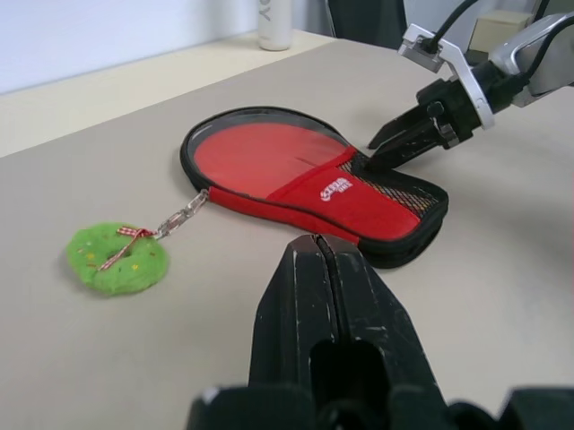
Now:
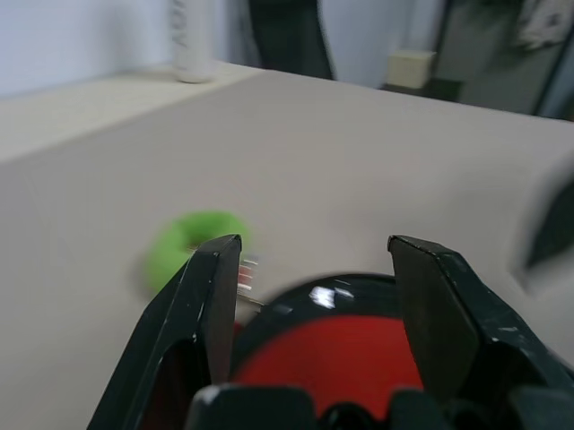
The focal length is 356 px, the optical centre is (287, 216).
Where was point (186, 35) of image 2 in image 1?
[270, 8]
